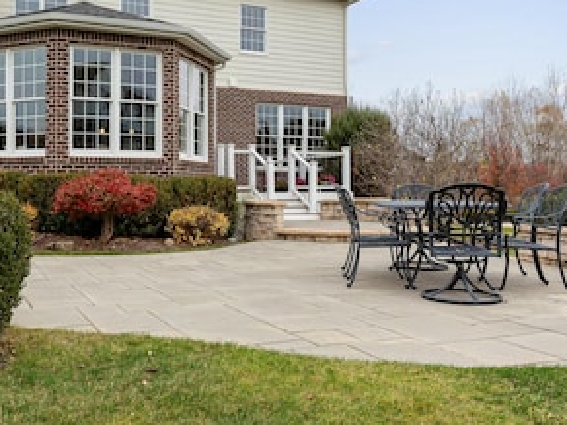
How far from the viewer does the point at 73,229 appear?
10680mm

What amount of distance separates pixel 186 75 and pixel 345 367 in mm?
10352

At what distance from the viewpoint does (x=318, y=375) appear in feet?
12.0

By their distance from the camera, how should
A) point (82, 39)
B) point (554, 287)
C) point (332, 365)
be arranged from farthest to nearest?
1. point (82, 39)
2. point (554, 287)
3. point (332, 365)

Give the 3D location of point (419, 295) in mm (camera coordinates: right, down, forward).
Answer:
(1270, 793, 6487)

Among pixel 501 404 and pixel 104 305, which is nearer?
pixel 501 404

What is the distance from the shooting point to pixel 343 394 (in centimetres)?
336

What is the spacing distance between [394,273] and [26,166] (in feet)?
24.1

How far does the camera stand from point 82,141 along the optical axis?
1159 centimetres

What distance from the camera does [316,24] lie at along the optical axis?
1996 cm

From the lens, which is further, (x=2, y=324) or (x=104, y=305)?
(x=104, y=305)

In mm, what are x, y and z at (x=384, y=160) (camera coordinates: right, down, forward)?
(2638, -1424, 17936)

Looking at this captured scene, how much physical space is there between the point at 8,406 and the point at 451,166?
16468 millimetres

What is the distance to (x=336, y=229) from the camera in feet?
40.6

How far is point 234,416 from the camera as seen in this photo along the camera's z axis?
301cm

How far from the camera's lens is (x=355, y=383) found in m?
3.56

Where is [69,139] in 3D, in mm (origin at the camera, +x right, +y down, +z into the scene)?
(-4029, -1373, 11389)

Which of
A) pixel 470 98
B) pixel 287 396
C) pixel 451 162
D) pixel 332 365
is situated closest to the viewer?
pixel 287 396

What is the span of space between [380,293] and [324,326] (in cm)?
167

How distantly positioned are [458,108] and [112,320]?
56.4 ft

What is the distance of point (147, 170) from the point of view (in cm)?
1218

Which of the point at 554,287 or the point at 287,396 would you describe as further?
the point at 554,287

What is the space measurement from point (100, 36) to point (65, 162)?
2514mm
